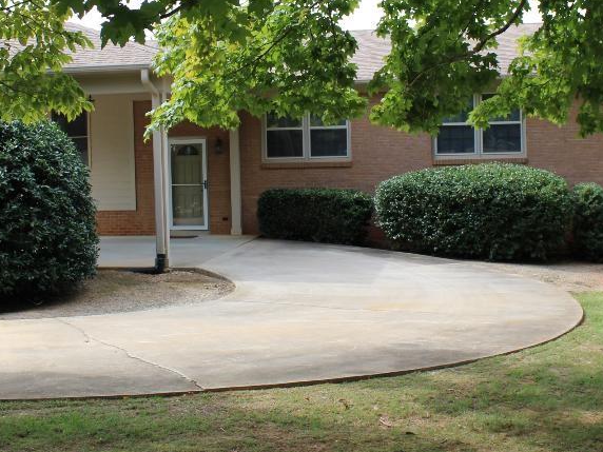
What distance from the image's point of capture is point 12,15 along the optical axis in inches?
258

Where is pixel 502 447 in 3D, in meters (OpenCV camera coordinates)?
(1.20, 1.32, 5.06)

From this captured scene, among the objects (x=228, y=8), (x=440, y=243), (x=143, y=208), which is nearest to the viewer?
(x=228, y=8)

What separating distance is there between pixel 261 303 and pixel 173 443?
18.0 feet

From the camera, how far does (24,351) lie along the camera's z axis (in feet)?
24.7

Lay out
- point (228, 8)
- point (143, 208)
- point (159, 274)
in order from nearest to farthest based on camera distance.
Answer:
point (228, 8)
point (159, 274)
point (143, 208)

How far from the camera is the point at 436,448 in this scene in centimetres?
502

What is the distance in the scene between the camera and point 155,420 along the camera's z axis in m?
5.48

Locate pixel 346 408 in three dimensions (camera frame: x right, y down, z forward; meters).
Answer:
(0.31, 1.27, 5.83)

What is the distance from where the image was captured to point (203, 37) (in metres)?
7.79

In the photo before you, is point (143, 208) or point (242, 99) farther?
point (143, 208)

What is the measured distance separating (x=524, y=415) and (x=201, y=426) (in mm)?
2178

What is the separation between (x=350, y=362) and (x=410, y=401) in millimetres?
1212

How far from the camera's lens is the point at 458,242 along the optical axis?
15936mm

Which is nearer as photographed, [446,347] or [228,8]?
[228,8]

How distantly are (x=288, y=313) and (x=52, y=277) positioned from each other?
3.05 m

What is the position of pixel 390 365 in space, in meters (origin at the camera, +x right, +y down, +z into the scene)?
(0.75, 1.18, 7.11)

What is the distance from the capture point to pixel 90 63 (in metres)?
15.9

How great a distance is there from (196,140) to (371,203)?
4.61m

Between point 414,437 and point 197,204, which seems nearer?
point 414,437

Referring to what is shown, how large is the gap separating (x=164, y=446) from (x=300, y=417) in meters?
1.02

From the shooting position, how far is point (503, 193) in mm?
15375

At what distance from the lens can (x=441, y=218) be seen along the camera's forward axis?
16026mm
